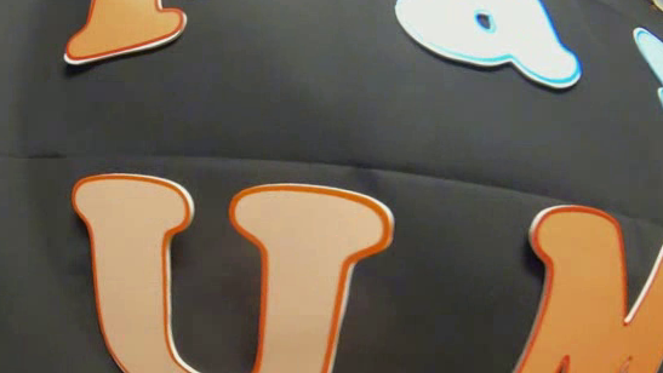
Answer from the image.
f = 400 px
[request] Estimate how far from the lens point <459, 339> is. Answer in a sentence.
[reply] Measured from the camera, point <459, 339> is 374mm away.
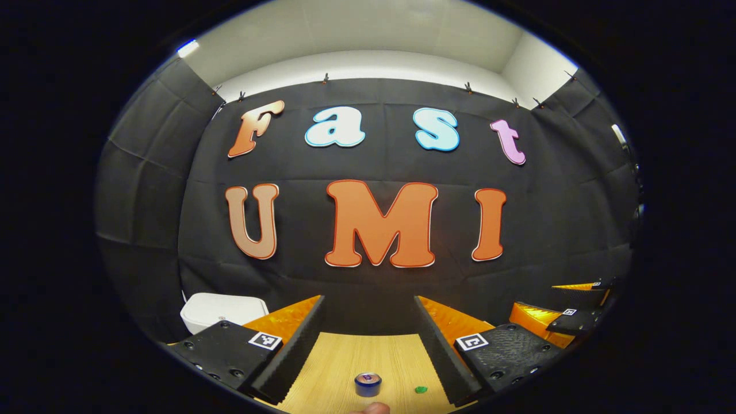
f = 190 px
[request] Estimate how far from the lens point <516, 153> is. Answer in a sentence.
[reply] Measured from the camera, point <516, 153> is 621mm away.
